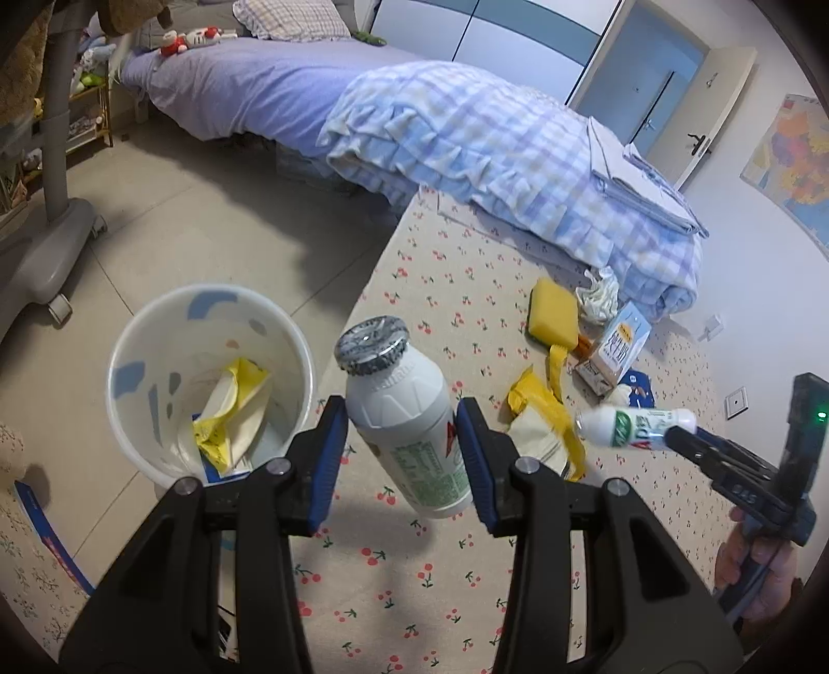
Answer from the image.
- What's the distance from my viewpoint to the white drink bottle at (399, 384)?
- 9.9 cm
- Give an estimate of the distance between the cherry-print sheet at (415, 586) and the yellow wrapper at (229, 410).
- 24.3 cm
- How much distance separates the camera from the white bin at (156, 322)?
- 22.8 cm
